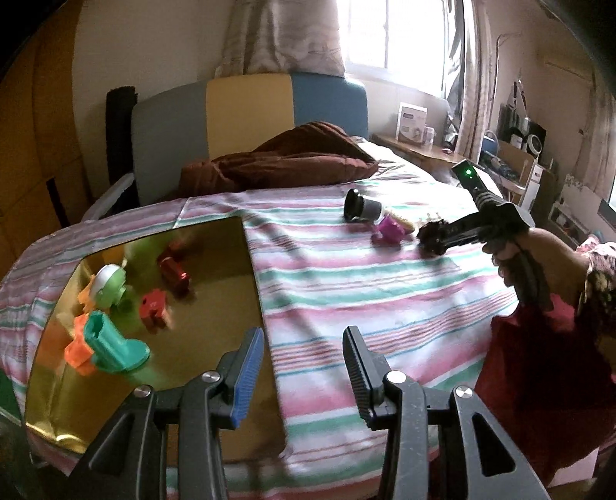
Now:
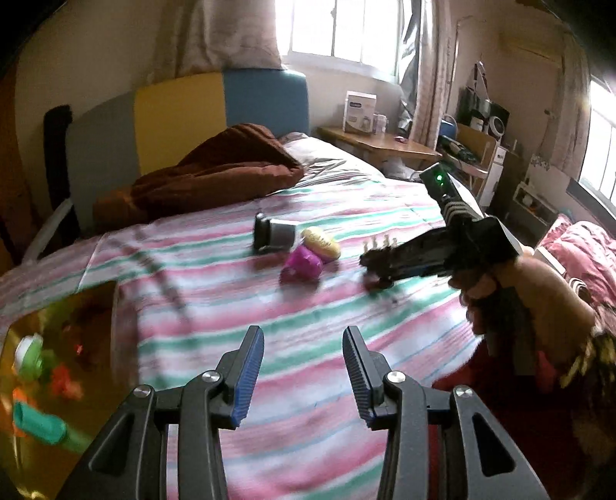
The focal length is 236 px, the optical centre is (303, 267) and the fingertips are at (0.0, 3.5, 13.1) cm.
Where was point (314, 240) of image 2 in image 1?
[395, 216]
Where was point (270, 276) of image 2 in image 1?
[363, 238]
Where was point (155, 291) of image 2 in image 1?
[263, 238]
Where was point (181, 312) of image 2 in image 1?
[292, 253]
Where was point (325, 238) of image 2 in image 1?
[403, 216]
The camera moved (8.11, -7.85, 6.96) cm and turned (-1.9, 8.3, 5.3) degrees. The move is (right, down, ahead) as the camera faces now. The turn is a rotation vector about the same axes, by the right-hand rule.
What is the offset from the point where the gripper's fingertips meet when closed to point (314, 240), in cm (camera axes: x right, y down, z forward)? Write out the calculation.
In image 1: (395, 216)
Lens distortion: too large to triangulate
Estimated depth ~ 34.1 cm
Right of the camera = (x - centre x) * depth / focal length = (314 - 303) * 34.1 / 236 = 1.6 cm
Down from the camera = (y - centre y) * depth / focal length = (240 - 267) * 34.1 / 236 = -3.9 cm
From the fingertips = (right, down, depth) - fingertips = (1.6, -3.9, 34.1) - (0.0, 3.5, 13.1) = (1.6, -7.4, 21.0) cm
Would the fingertips close on that exact spot? no
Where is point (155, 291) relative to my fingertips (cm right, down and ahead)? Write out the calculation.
In image 1: (263, 238)
Lens distortion: too large to triangulate
Estimated depth ~ 26.8 cm
Right of the camera ~ -19.6 cm
Down from the camera ~ 3.2 cm
From the fingertips = (right, down, depth) - fingertips = (-19.6, 3.2, 26.8) - (0.0, 3.5, 13.1) = (-19.6, -0.3, 13.7) cm
Would the fingertips close on that exact spot? no
